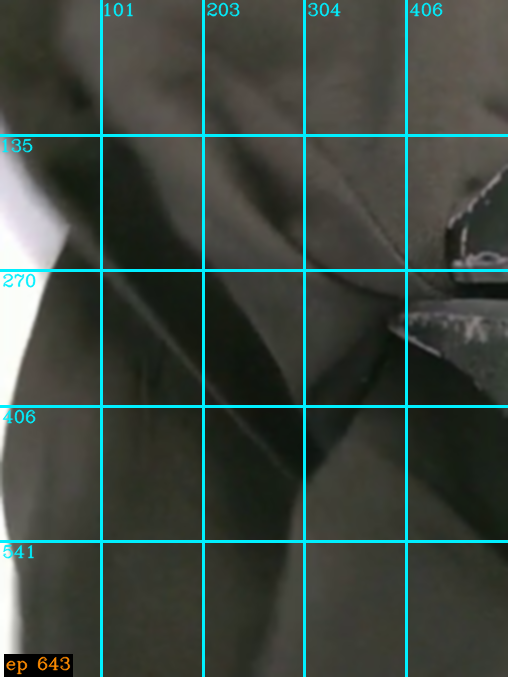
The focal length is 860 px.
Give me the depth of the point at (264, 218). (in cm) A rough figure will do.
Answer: 15
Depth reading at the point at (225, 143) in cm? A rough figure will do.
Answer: 16
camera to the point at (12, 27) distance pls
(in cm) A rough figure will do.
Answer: 17
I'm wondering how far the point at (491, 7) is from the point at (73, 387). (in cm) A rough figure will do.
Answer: 12
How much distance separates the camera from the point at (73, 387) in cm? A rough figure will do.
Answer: 17
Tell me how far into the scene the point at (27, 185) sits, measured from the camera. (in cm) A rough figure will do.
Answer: 19
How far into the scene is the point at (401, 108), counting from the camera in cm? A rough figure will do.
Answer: 16
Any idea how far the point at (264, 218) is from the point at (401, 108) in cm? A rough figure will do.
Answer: 4
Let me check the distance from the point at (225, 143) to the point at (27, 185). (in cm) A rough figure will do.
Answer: 5
